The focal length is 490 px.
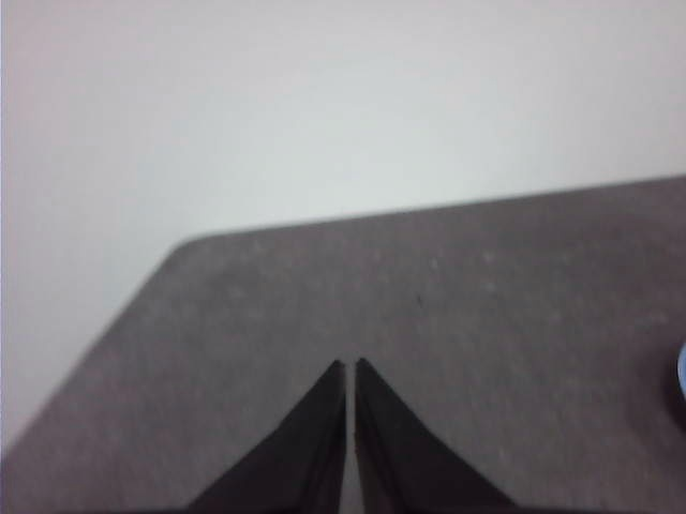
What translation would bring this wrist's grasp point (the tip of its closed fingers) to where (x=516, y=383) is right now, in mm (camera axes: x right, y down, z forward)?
(127, 68, 255)

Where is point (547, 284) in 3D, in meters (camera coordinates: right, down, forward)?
(0.202, 0.027, 0.504)

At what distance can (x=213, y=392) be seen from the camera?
1.364 feet

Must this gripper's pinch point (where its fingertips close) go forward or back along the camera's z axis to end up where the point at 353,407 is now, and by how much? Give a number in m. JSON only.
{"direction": "forward", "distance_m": 0.251}

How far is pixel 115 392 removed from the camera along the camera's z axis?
43.3 centimetres

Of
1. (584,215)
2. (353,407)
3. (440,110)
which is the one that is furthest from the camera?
(440,110)

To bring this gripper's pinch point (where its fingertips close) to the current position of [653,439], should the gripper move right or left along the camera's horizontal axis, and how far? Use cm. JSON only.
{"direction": "right", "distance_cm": 19.4}

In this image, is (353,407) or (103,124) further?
(103,124)

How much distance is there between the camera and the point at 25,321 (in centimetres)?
81.2

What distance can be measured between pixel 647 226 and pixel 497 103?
254 millimetres

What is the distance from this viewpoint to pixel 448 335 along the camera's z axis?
44.5cm

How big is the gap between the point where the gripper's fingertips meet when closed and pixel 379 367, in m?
0.30

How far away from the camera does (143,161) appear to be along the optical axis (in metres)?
0.71

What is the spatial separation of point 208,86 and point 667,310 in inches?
23.68

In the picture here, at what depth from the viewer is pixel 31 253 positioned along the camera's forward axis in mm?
763

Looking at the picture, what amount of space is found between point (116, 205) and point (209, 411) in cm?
46.7

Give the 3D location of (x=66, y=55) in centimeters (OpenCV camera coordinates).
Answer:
(-37.9, -27.1, 65.2)

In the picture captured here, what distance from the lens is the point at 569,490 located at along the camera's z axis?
0.29 metres

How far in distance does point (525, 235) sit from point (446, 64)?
0.25 metres

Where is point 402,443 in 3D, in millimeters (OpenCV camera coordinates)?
(9, 31, 82)

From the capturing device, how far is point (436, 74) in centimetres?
66.7

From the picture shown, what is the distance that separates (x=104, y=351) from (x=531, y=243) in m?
0.49

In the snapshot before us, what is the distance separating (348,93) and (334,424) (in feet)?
2.09

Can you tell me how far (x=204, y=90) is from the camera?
26.45 inches

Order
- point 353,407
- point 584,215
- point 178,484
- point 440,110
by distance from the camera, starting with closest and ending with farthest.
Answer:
point 178,484 < point 353,407 < point 584,215 < point 440,110

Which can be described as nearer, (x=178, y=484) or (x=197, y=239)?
(x=178, y=484)

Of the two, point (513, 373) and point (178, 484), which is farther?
point (513, 373)
